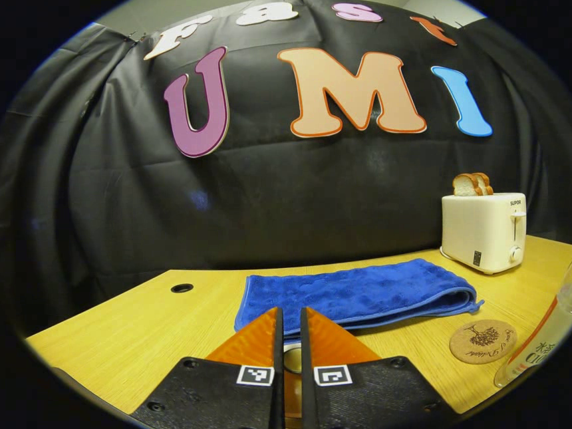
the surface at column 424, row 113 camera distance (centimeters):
40.5
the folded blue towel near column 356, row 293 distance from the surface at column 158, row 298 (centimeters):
37.7
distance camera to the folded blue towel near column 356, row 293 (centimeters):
26.1
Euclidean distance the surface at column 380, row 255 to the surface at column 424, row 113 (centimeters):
44.2
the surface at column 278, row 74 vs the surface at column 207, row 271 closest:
surface at column 278, row 74
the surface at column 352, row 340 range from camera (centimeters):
9.3
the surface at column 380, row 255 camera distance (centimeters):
48.9
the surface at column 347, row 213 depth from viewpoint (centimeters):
47.7
